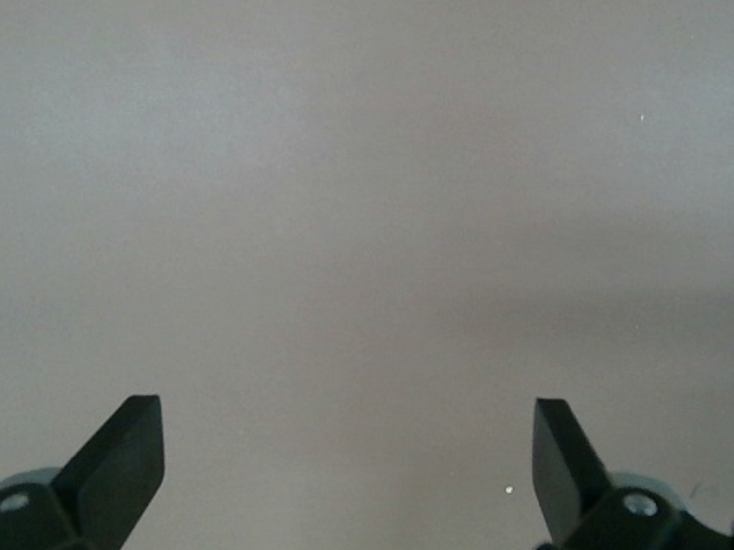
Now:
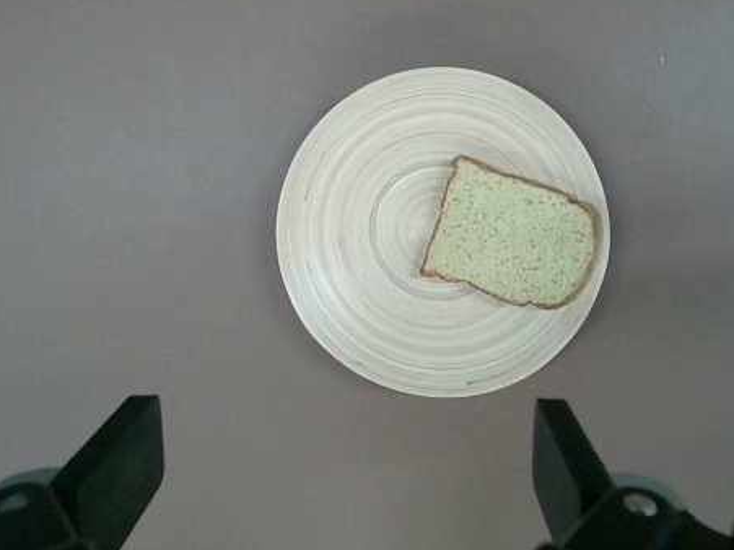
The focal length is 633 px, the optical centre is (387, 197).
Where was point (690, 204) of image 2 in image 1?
[646, 259]
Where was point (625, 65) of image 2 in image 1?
[606, 117]
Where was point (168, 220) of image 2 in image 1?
[136, 196]
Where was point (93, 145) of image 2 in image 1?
[70, 110]
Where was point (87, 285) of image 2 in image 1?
[42, 249]
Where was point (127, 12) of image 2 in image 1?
out of view
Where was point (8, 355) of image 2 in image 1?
out of view
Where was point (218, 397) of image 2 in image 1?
[160, 379]
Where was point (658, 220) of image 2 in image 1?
[613, 270]
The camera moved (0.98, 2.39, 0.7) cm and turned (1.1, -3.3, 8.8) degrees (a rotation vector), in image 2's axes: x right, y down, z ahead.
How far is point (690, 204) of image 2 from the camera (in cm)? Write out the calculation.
In image 1: (646, 259)
Lens distortion: small
Without the rotation = (646, 259) rotated by (-1.1, 3.3, -8.8) degrees = (698, 229)
Parallax in y = 229 - 204 = 25 px
Pixels from centre = 229 - 197 = 32 px
Depth = (focal length × move down - pixels from centre × move ahead) / parallax = (633 × 2.39 - 32 × 0.7) / 25 = (1512.87 - 22.4) / 25 = 1490.47 / 25 = 59.6 cm
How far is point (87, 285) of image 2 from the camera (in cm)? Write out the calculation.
In image 1: (42, 249)
Lens distortion: small
Without the rotation = (42, 249) rotated by (-1.1, 3.3, -8.8) degrees = (99, 308)
Parallax in y = 308 - 285 = 23 px
Pixels from centre = 308 - 197 = 111 px
Depth = (focal length × move down - pixels from centre × move ahead) / parallax = (633 × 2.39 - 111 × 0.7) / 23 = (1512.87 - 77.7) / 23 = 1435.17 / 23 = 62.4 cm
